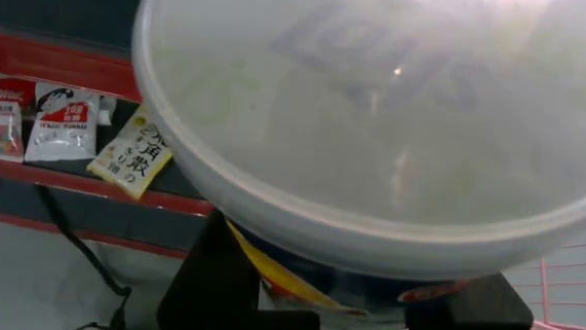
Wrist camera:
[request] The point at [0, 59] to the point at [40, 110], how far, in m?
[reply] 0.437
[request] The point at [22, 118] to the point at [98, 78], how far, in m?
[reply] 0.524
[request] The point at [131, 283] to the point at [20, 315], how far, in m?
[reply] 0.324
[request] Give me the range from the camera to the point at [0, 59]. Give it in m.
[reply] 0.316
